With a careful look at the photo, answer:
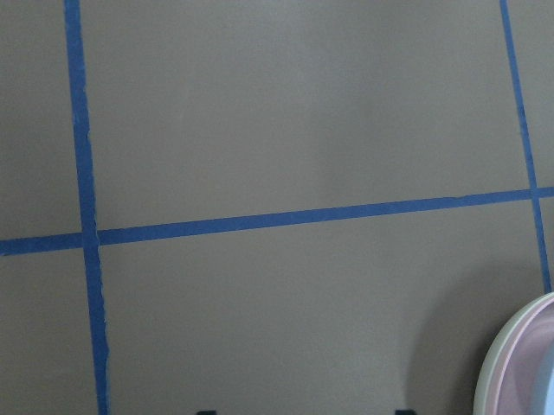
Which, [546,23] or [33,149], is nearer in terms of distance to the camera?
[33,149]

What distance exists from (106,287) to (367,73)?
265 millimetres

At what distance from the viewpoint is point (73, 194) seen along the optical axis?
0.263 metres

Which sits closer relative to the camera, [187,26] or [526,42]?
[187,26]

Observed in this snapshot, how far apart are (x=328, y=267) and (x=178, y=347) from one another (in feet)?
0.412

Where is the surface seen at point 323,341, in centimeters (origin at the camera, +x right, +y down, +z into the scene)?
(3.5, 10.1, 31.1)

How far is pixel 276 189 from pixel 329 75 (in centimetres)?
10.7

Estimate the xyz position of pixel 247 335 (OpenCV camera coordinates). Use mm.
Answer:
(-22, 91, 292)

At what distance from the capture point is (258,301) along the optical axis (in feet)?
0.974

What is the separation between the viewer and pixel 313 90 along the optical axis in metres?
0.326

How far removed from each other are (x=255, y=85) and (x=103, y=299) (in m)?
0.189

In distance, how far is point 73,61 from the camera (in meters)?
0.270

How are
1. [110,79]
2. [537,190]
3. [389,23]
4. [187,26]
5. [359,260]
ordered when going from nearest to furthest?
[110,79] < [187,26] < [359,260] < [389,23] < [537,190]

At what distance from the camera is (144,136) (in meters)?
0.281

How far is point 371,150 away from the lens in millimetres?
339

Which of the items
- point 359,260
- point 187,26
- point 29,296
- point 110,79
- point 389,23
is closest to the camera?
point 29,296

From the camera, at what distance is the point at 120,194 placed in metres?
0.273

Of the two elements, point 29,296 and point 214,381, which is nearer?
point 29,296

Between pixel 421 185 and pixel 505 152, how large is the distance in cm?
10.5

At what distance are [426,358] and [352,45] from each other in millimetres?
272

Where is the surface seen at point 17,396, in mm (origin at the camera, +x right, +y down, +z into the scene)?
(-159, 114, 244)

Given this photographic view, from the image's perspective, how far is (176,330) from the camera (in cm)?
27.7

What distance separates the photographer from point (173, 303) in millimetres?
278
